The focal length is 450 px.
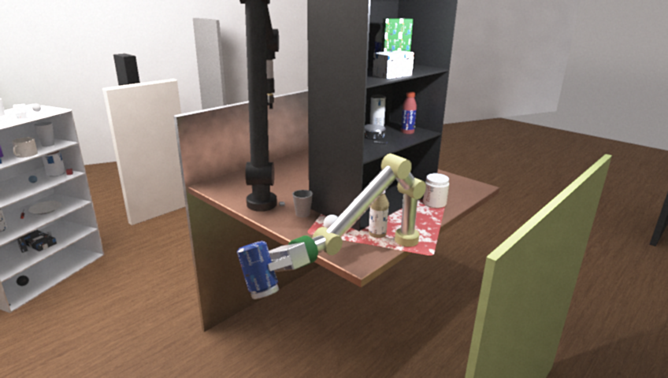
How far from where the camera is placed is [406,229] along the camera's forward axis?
140.8cm

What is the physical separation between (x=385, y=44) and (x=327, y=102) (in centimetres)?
29.3

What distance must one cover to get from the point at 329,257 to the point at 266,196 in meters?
0.403

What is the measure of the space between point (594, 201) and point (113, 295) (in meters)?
2.266

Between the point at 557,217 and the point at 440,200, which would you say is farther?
the point at 440,200

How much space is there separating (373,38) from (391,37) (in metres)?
0.155

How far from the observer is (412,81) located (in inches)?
68.39

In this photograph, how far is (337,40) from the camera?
1330 millimetres

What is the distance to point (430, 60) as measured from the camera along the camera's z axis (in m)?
1.657

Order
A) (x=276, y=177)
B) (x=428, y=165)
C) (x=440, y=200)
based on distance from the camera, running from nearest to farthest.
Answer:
(x=440, y=200) → (x=428, y=165) → (x=276, y=177)

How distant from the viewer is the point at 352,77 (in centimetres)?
133.1

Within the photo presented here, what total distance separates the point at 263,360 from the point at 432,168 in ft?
3.596

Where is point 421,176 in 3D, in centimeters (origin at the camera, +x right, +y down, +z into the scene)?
(35.8, -5.0, 183.6)

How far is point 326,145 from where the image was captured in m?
1.493

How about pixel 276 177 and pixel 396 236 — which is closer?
pixel 396 236

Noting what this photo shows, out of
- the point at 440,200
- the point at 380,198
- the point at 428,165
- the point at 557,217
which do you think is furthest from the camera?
the point at 428,165

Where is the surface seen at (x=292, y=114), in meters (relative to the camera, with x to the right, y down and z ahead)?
(-0.196, -0.353, 2.131)

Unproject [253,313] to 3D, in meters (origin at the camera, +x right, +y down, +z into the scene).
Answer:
(-0.402, 0.622, 2.242)

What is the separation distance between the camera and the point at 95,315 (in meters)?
2.213

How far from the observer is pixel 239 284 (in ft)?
7.215

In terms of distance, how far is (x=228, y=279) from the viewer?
2132 millimetres

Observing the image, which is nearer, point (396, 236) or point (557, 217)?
point (557, 217)

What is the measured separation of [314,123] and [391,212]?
1.395 feet
